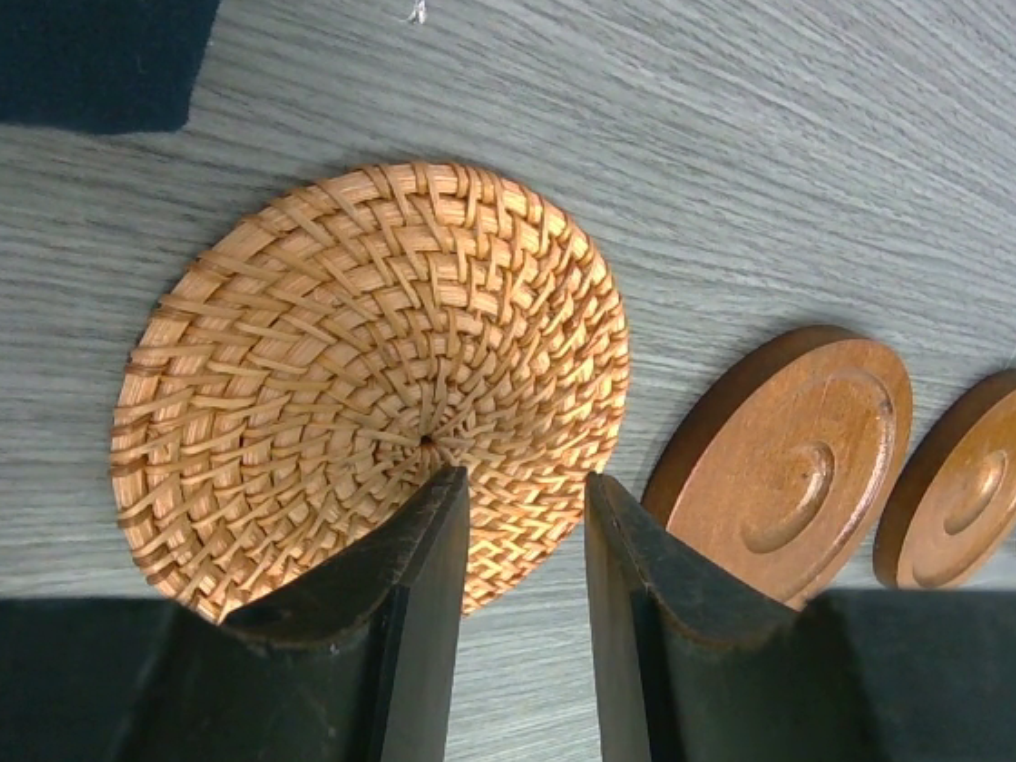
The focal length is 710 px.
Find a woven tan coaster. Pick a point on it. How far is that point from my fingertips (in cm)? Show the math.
Where the fingertips would meet: pixel (521, 479), depth ≈ 14.9 cm
Woven tan coaster: pixel (405, 322), depth ≈ 12.9 cm
Forward = object depth − fingertip depth = 12.9 − 14.9 = -2.0 cm
Right of the fingertips ≈ -2.1 cm
Down from the fingertips ≈ -3.1 cm
Straight-line distance = √(forward² + right² + down²) = √((-2.0)² + (-2.1)² + (-3.1)²) = 4.2 cm
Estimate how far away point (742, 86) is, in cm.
15.3
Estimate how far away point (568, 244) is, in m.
0.14
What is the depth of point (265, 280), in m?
0.11
